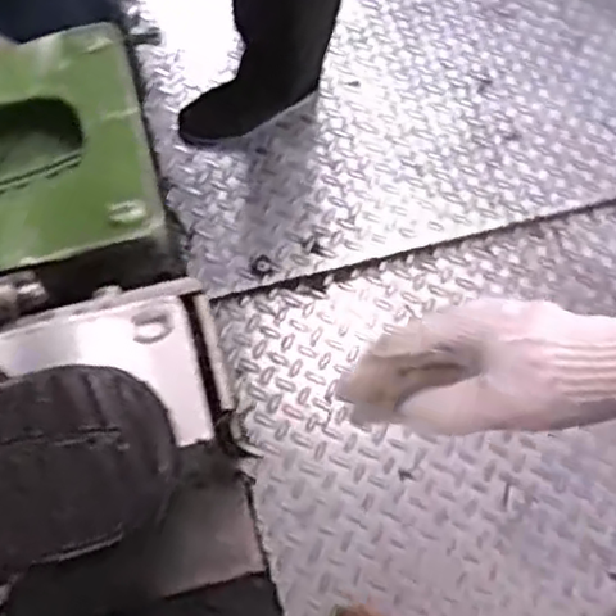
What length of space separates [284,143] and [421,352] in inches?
39.57

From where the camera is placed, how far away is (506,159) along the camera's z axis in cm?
145.4

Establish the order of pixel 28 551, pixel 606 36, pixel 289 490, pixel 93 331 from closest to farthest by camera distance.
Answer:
pixel 28 551 < pixel 93 331 < pixel 289 490 < pixel 606 36

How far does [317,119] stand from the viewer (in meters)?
1.438

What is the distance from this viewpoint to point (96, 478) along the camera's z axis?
0.461 meters

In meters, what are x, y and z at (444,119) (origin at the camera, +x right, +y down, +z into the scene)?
(0.229, -0.322, 1.468)

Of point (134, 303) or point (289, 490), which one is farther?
point (289, 490)

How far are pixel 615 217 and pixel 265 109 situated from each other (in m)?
0.582

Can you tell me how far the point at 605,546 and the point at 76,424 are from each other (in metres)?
1.018

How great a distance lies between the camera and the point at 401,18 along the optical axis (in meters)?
1.534

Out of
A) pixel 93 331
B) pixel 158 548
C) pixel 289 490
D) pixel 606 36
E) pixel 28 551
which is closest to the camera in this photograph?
pixel 28 551

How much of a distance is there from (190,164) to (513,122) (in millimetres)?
548

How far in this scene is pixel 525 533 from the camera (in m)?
1.306

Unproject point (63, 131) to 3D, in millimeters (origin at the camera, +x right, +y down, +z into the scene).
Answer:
(-169, -121, 571)

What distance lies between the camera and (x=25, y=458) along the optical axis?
0.454m

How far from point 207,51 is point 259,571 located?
3.503 ft

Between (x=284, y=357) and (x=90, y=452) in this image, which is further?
(x=284, y=357)

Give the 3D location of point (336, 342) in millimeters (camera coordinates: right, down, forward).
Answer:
(39, 45, 1337)

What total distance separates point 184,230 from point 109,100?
0.782m

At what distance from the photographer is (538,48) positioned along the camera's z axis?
4.996 feet

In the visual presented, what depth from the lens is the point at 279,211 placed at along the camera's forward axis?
1.382m

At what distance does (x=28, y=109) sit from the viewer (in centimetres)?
55.8

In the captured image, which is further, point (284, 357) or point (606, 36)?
point (606, 36)
